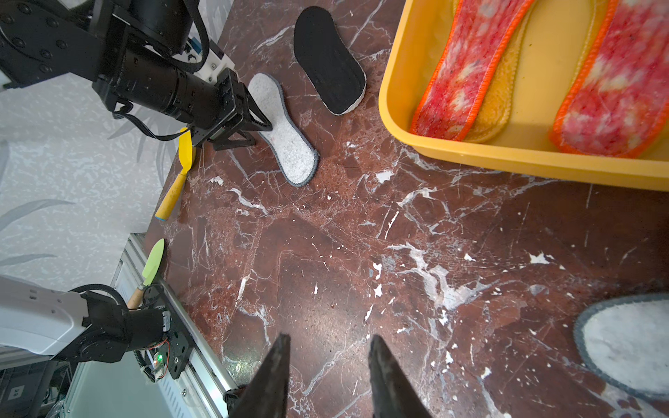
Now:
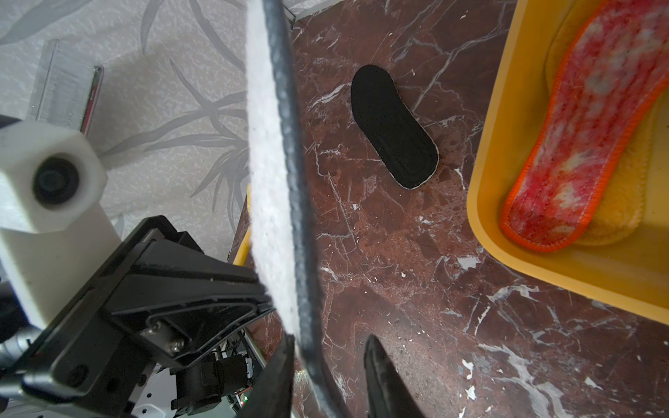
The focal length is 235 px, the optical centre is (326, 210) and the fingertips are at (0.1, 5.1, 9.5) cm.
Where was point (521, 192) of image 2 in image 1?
[427, 101]
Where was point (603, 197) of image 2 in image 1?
[484, 99]
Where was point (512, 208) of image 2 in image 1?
[419, 117]
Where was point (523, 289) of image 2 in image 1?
[425, 191]
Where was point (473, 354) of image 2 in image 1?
[382, 255]
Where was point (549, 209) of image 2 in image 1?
[446, 113]
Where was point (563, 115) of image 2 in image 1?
[461, 34]
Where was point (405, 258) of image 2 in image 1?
[331, 182]
